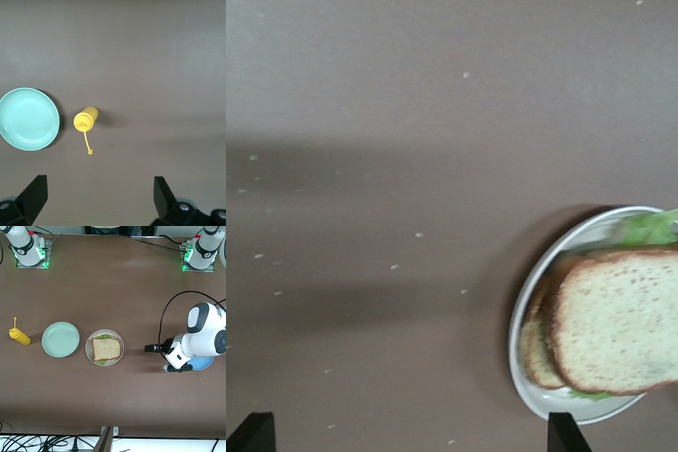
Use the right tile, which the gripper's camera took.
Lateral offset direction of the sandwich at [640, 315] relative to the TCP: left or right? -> right
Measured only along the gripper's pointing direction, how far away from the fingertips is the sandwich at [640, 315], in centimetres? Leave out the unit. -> 18.6
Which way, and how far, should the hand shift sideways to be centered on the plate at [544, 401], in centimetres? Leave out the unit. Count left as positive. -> -9.9
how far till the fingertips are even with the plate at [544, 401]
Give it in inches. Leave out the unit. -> 9.3
